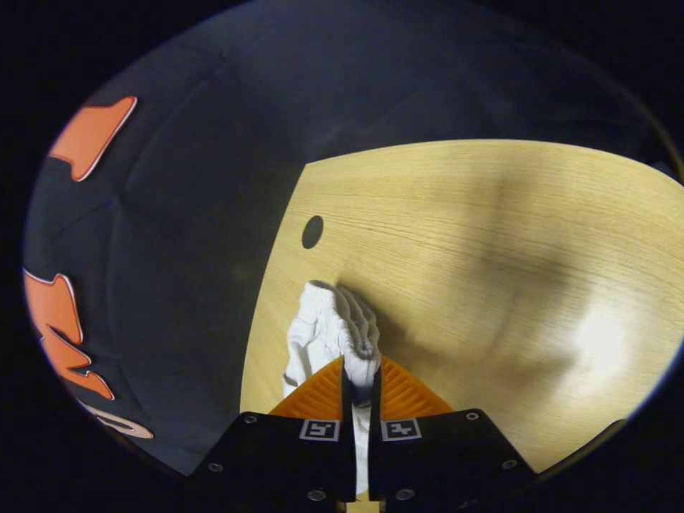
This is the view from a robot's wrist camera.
Query: Camera-to-spot at <285, 313> range?
Result: 33.4 cm.
Query: Which is nearer in depth, the spot at <382, 164> or the spot at <470, 420>?
Result: The spot at <470, 420> is closest.
Query: Please report the distance between the lens and the spot at <284, 192>.
Result: It's roughly 43.8 cm from the lens.
Query: What's the length of the vector from the spot at <224, 306> to the spot at <285, 313>?
Result: 15.8 cm
Query: distance from camera to the spot at <462, 257>?
Result: Roughly 15.6 cm from the viewpoint.
